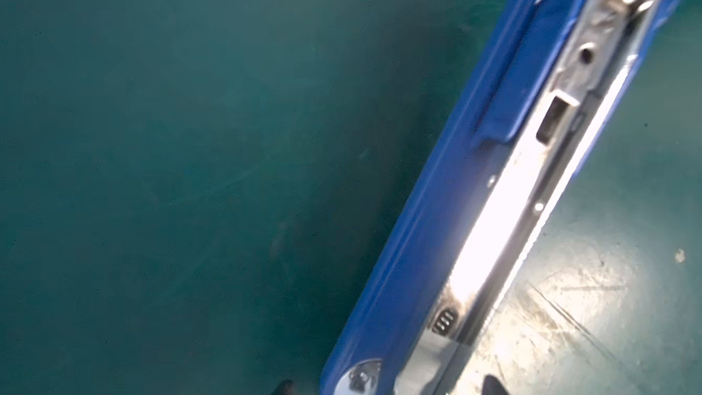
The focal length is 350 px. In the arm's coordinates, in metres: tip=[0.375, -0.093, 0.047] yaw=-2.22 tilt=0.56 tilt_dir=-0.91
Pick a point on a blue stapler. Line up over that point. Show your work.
Blue stapler: pixel (585, 11)
Spot straight below the gripper: (384, 393)
Error right in the picture ≈ 0.044 m
Error up in the picture ≈ 0.089 m
Picture right, in the arm's axes = (cos(yaw), sin(yaw)) = (cos(-2.22), sin(-2.22)) = (-0.605, -0.797)
Picture up, in the arm's axes = (-sin(yaw), cos(yaw)) = (0.797, -0.605)
Move = error right · picture right + error up · picture up = 0.044 · (-0.605, -0.797) + 0.089 · (0.797, -0.605) = (0.044, -0.089) m
Target = tip + move = (0.375, -0.093) + (0.044, -0.089) = (0.419, -0.182) m
Length of the move = √(0.044² + (-0.089)²) = 0.099 m
Lined up already (within 0.02 m)? 0.099 ≥ 0.02, so no
